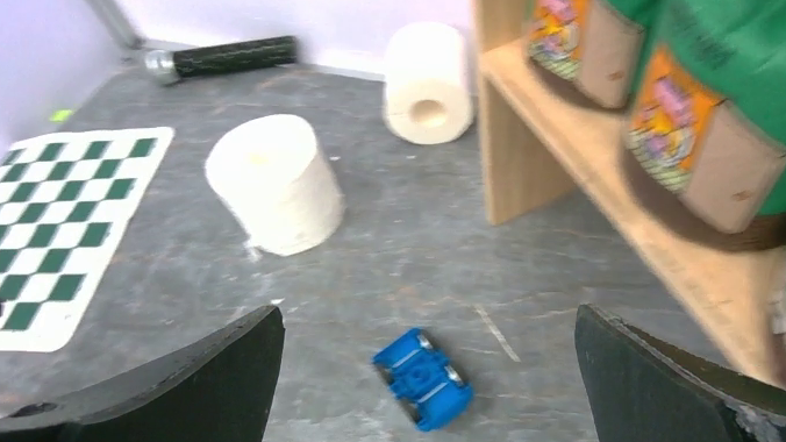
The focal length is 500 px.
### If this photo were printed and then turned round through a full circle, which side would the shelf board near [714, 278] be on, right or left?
Right.

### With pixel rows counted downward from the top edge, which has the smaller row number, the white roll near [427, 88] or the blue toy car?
The white roll.

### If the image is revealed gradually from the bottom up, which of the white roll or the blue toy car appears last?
The white roll.

